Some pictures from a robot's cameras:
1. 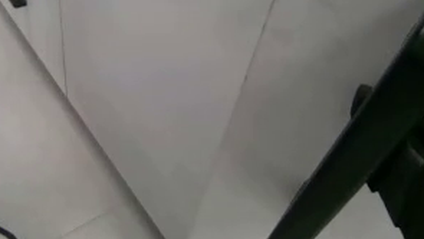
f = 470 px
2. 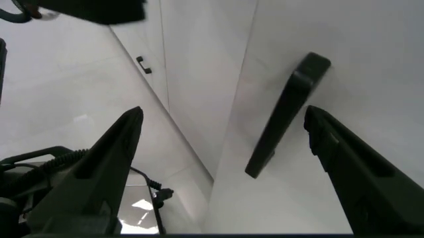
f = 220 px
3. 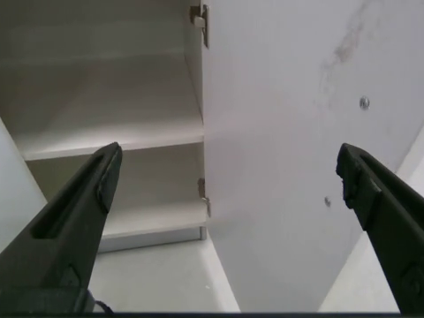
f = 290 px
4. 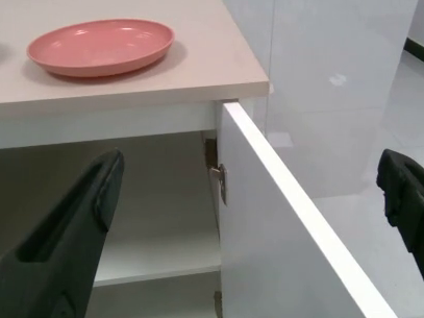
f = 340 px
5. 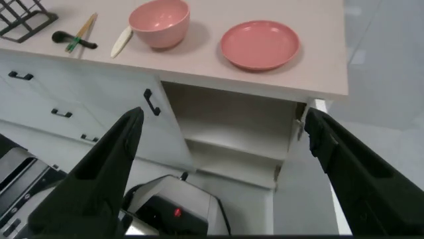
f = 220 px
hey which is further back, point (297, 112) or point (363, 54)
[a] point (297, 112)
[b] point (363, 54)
b
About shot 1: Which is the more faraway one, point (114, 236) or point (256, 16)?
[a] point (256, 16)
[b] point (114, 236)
b
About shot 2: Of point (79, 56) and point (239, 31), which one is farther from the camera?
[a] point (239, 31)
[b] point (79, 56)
b
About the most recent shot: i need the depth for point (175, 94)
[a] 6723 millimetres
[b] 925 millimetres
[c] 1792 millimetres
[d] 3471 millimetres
b
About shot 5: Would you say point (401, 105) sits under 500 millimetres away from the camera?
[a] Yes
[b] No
b
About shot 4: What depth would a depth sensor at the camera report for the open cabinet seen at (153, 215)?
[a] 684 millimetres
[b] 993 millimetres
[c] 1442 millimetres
a
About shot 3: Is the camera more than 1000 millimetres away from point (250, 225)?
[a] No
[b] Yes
a
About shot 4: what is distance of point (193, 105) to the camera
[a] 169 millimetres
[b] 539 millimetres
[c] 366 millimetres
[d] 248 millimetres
c
